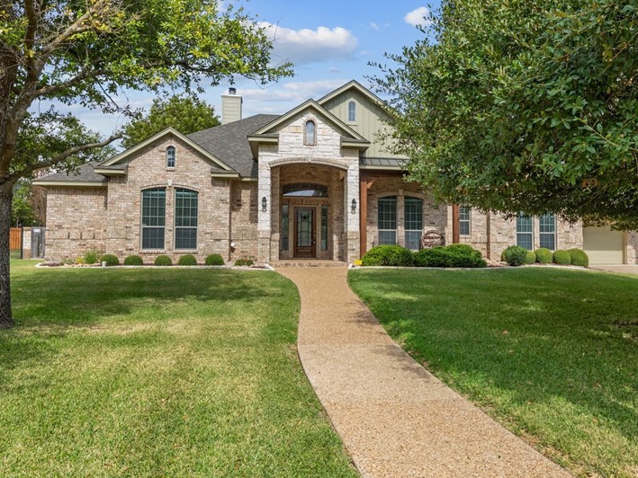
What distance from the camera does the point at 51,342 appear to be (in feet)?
23.1

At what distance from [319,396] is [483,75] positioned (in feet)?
13.3

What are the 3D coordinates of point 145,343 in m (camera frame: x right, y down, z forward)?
(-2.44, 1.49, 6.98)

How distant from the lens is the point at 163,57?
9.26 metres

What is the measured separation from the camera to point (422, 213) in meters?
20.5

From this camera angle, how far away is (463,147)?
21.5ft

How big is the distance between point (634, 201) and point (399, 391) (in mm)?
6756

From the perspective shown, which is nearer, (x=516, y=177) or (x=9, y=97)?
(x=516, y=177)

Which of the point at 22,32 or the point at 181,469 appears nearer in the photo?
the point at 181,469

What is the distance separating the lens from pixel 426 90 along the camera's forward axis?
21.8ft

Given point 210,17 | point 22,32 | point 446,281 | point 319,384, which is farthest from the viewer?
point 446,281

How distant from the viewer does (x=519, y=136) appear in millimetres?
5350

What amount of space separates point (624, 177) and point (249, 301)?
304 inches

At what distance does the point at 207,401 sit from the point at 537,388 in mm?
3346

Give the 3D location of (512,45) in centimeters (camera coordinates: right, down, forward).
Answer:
(239, -239, 561)

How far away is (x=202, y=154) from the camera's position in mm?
19832

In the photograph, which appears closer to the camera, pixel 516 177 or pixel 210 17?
pixel 516 177

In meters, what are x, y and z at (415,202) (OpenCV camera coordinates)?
(4.30, -1.61, 20.49)

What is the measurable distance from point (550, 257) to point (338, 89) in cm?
1182

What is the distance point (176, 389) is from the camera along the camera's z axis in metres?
5.04

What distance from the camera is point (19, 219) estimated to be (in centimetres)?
4152

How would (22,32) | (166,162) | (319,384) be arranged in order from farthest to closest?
(166,162)
(22,32)
(319,384)

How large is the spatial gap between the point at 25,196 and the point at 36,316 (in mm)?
35722
